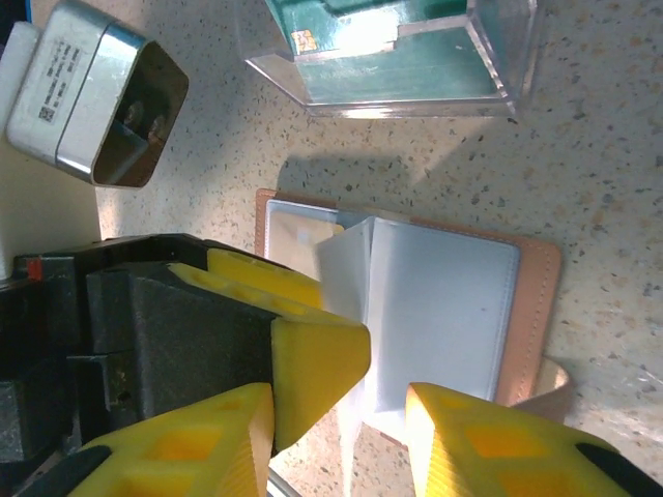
- is the spot at pixel column 399, row 377 closer than 8.6 centimeters to the camera
Write 1 for yes and 0 for no.
- 0
- Estimate the distance from the camera to the open holder at column 534, row 311.
- 14.2 centimeters
- Check the photo: how much farther is the spot at pixel column 154, row 18 than the spot at pixel column 202, row 363?
- 20.4 centimeters
